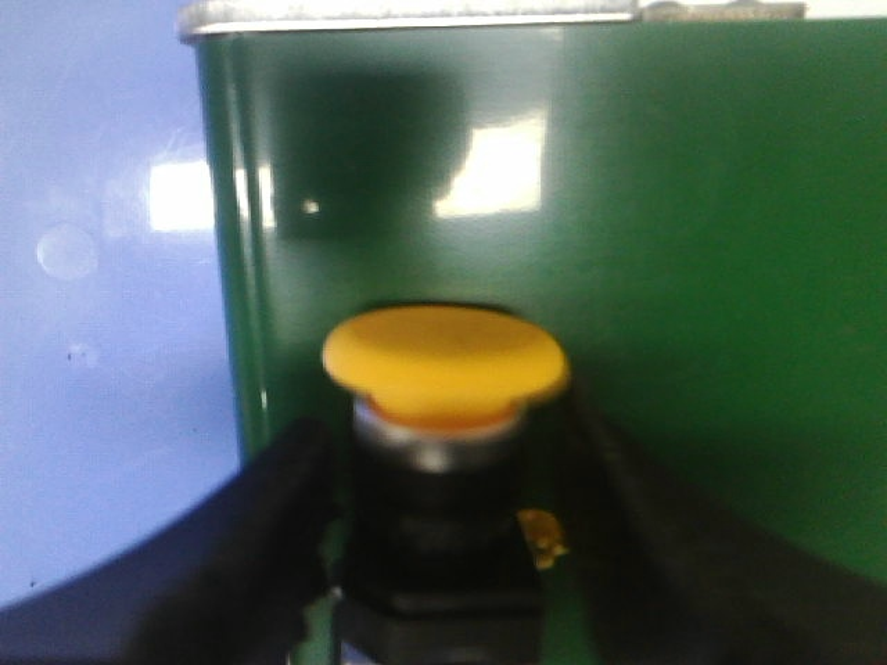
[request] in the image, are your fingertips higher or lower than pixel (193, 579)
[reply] higher
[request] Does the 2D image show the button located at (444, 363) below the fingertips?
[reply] no
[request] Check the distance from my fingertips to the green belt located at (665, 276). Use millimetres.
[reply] 55
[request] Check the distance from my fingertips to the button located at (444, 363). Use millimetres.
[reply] 29
